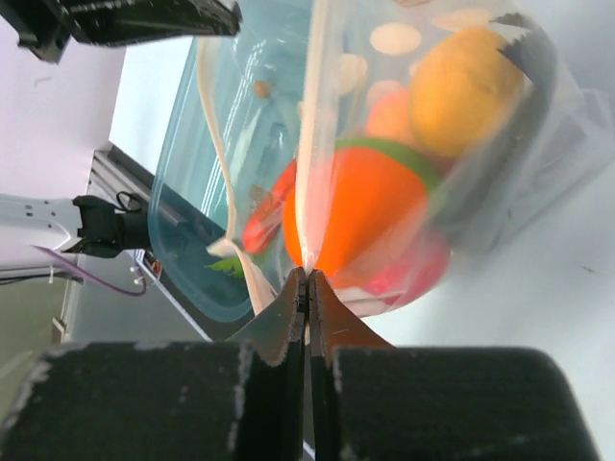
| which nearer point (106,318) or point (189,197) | point (189,197) |
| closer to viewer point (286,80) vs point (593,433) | point (593,433) |
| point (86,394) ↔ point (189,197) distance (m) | 0.602 |
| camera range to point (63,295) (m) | 0.974 |
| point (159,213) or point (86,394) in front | point (86,394) |
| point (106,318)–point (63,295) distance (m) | 0.262 |
